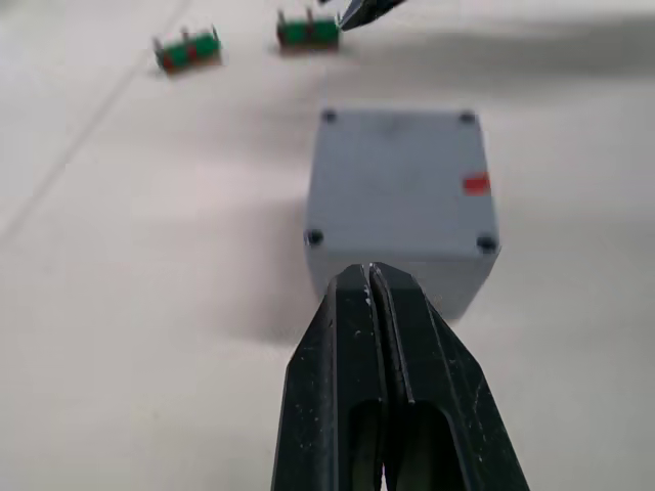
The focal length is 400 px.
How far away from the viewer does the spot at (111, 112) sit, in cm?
29.0 cm
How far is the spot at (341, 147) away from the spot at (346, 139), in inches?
0.2 in
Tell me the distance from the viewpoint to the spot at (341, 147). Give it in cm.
17.1 cm
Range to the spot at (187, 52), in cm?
30.2 cm
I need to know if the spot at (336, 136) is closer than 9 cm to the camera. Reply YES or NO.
NO
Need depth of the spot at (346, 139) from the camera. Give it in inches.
6.8 in
